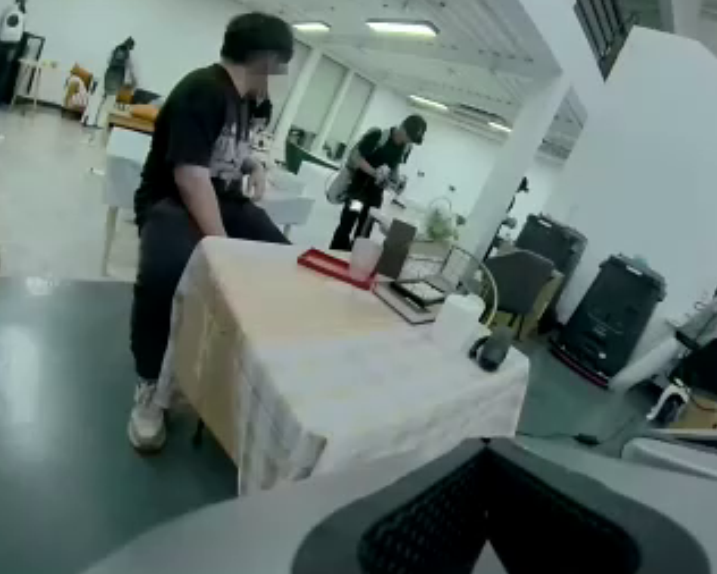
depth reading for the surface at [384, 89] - 18.1 ft
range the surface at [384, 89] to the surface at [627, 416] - 19.4 ft
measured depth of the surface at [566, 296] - 9.4 ft
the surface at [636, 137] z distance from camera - 7.8 ft
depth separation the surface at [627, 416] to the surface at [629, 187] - 1.9 ft
